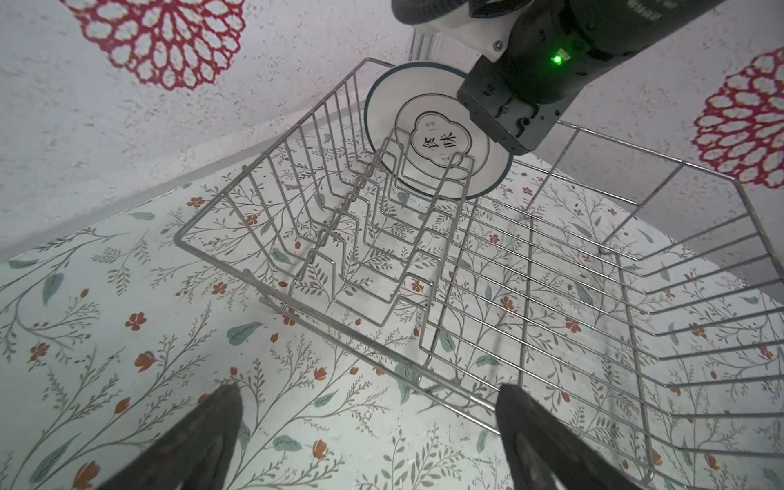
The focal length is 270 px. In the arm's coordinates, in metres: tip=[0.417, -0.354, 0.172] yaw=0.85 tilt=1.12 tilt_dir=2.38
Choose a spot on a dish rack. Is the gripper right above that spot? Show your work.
Dish rack: pixel (472, 295)
Going straight down, the gripper lands at: (344, 441)
Offset right in the image ≈ 0.141 m
Offset up in the image ≈ 0.133 m
Image right, in the arm's axes = (cos(yaw), sin(yaw)) = (cos(0.85), sin(0.85)) = (0.660, 0.751)
Image up, in the arm's axes = (-sin(yaw), cos(yaw)) = (-0.751, 0.660)
Move = offset right × image right + offset up × image up = 0.141 × (0.660, 0.751) + 0.133 × (-0.751, 0.660) = (-0.007, 0.194) m
Goal = tip + move = (0.417, -0.354) + (-0.007, 0.194) = (0.410, -0.160) m
Length of the move = √((-0.007)² + 0.194²) = 0.194 m
Lined up (within 0.02 m)? 0.194 ≥ 0.02, so no
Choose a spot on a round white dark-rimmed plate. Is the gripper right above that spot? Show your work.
Round white dark-rimmed plate: pixel (412, 101)
Going straight down, the gripper lands at: (344, 441)
Offset right in the image ≈ 0.054 m
Offset up in the image ≈ 0.281 m
Image right, in the arm's axes = (cos(yaw), sin(yaw)) = (cos(0.85), sin(0.85)) = (0.660, 0.751)
Image up, in the arm's axes = (-sin(yaw), cos(yaw)) = (-0.751, 0.660)
Move = offset right × image right + offset up × image up = 0.054 × (0.660, 0.751) + 0.281 × (-0.751, 0.660) = (-0.175, 0.226) m
Goal = tip + move = (0.417, -0.354) + (-0.175, 0.226) = (0.242, -0.128) m
Length of the move = √((-0.175)² + 0.226²) = 0.286 m
Lined up (within 0.02 m)? 0.286 ≥ 0.02, so no
